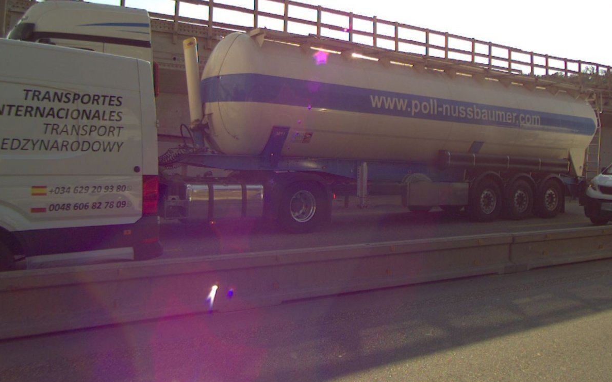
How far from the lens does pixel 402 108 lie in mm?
11116

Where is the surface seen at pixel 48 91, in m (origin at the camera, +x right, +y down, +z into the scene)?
(-2.55, -0.95, 4.85)

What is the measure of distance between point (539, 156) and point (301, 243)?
8755 mm

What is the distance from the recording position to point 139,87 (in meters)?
5.39

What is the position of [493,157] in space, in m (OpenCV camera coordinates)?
(4.76, -0.84, 13.12)

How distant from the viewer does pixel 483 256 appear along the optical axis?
695 centimetres

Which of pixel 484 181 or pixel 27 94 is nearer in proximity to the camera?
pixel 27 94

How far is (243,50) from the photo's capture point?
9.61m

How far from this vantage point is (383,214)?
505 inches

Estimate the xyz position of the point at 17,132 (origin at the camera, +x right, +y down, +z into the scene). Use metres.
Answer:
(-2.77, -0.54, 4.72)

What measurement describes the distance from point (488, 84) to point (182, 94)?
9.65 meters

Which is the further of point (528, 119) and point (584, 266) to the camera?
point (528, 119)

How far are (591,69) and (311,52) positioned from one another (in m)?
22.7

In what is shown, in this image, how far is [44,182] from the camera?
15.9 ft

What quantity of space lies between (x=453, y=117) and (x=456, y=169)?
1600 mm

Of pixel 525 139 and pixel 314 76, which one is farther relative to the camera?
pixel 525 139

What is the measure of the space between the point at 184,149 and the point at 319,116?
4.74 metres

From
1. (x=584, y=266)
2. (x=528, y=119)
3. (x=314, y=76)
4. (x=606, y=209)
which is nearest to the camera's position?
(x=584, y=266)

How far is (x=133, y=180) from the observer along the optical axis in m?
5.32

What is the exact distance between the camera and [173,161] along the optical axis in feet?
18.4

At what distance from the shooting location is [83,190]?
16.6 ft

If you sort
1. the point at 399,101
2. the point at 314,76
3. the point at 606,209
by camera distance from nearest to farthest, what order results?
the point at 314,76 → the point at 399,101 → the point at 606,209

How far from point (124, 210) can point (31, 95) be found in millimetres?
1425
